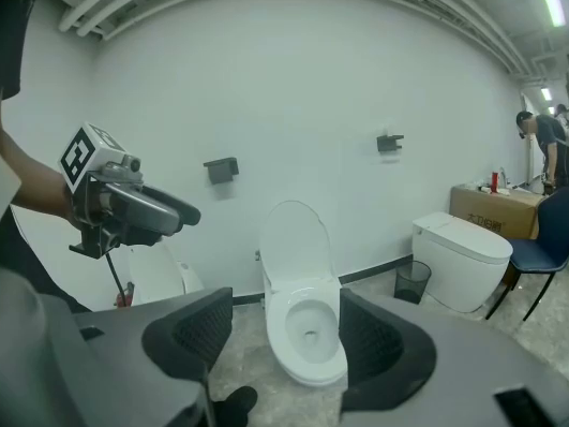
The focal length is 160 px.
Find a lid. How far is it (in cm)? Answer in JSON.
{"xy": [295, 240], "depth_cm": 79.6}
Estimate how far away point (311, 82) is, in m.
0.875
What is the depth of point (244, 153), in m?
0.958
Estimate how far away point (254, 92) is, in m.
0.870
